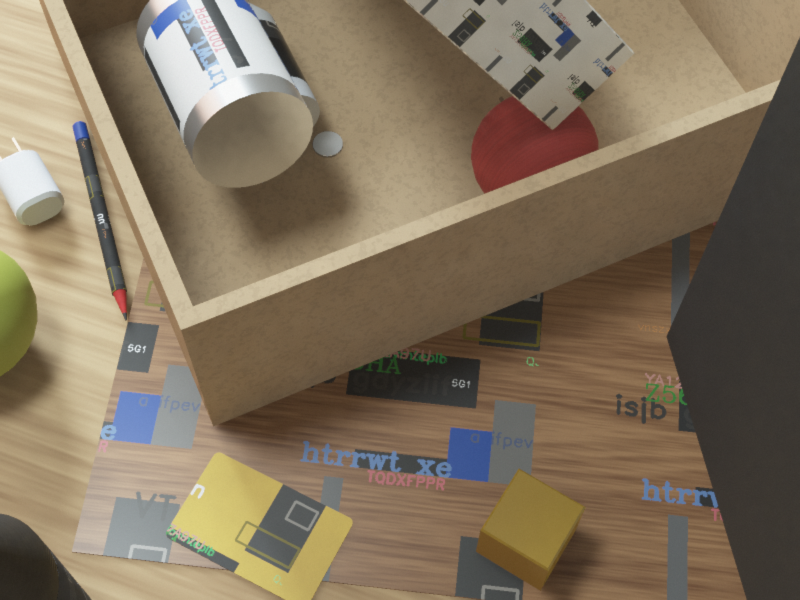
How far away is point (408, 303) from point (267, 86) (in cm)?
13.6

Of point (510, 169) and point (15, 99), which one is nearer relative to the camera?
point (510, 169)

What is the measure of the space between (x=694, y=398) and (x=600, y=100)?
0.311m

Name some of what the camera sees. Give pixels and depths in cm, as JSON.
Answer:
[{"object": "coin", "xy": [327, 144], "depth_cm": 77.1}, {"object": "charger", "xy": [29, 187], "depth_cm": 73.2}]

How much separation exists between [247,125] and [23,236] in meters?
0.178

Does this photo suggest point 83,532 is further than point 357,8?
No

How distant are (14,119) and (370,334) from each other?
0.286 metres

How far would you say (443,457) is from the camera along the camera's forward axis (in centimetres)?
68.0

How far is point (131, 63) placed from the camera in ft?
2.631

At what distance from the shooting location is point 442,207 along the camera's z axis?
752 mm

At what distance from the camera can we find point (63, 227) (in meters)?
0.749

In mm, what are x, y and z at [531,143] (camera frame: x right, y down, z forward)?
(73, -87, 689)

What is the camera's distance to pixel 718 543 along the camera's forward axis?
0.659 metres

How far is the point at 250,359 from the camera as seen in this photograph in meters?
0.639

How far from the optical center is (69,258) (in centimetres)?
73.9

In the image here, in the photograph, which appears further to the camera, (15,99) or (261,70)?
(15,99)

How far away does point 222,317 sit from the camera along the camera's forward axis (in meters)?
0.589

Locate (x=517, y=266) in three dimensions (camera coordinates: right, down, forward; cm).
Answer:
(6.5, -1.8, 68.4)
